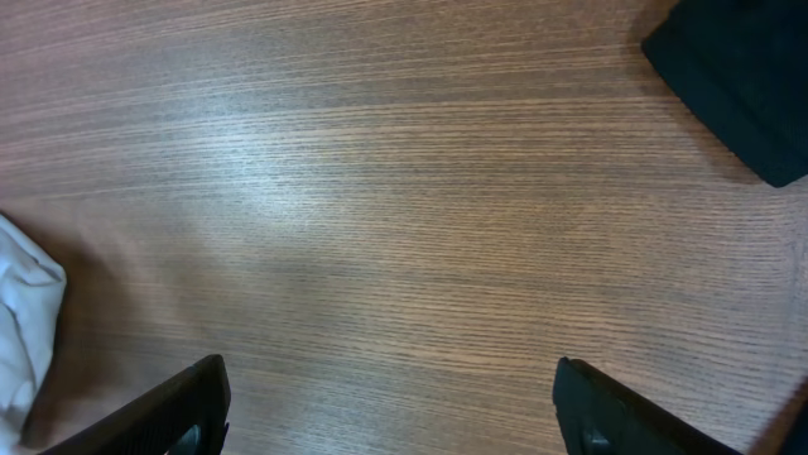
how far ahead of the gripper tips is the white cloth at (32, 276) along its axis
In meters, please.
Looks like 0.189 meters.
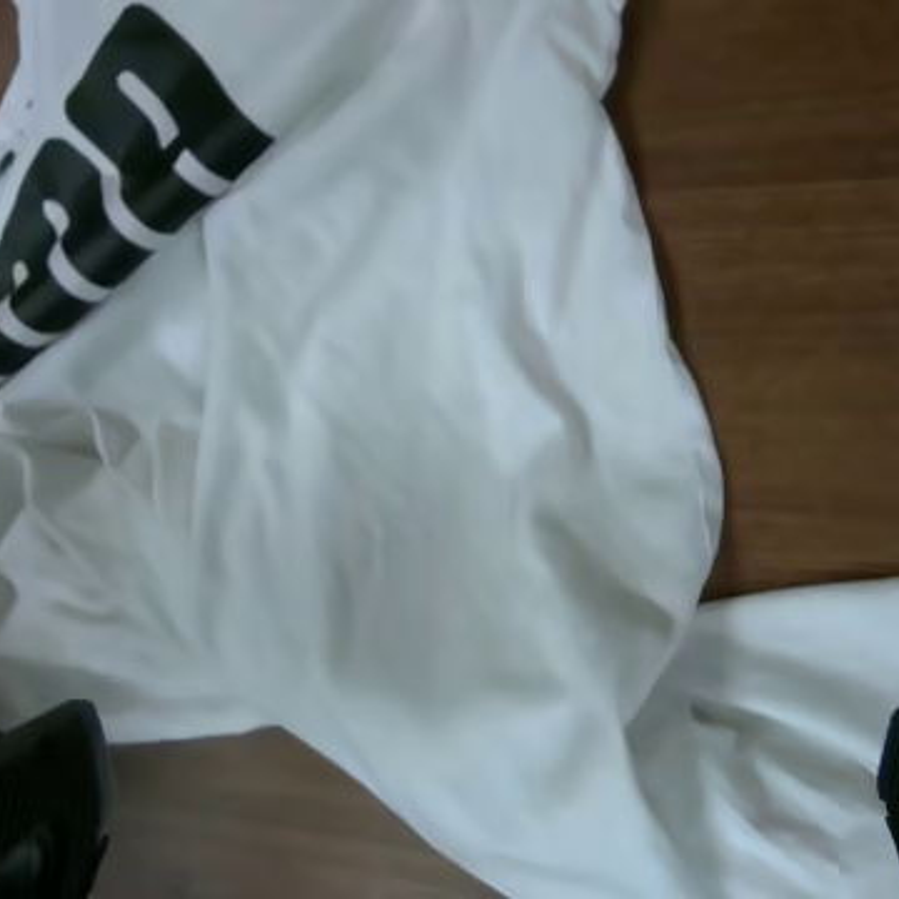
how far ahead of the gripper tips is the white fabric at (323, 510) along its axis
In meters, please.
Looks like 0.189 meters.
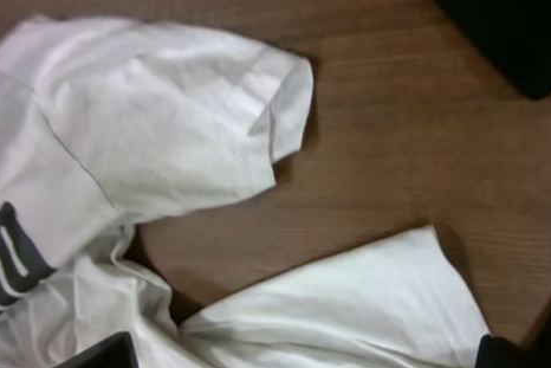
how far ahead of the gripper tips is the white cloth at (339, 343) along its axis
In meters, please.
Looks like 0.136 meters.
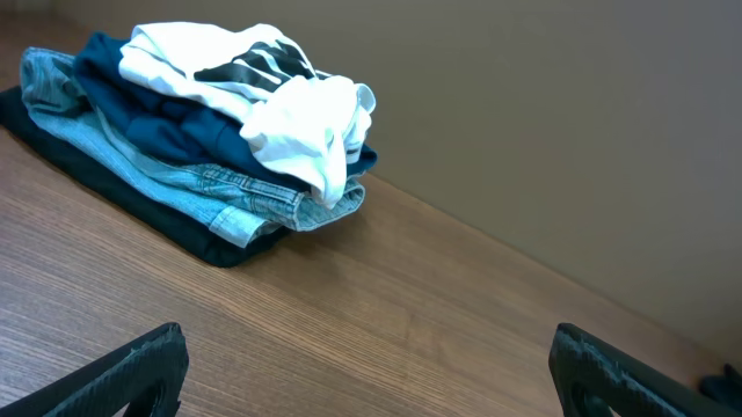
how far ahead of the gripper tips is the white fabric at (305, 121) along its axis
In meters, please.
Looks like 0.239 meters.
